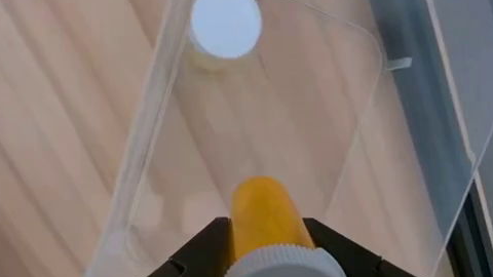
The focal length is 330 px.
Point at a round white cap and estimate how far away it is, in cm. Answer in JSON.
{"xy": [226, 17], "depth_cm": 12.4}
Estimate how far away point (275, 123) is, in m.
0.20
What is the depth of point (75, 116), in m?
0.18
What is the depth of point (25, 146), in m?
0.18
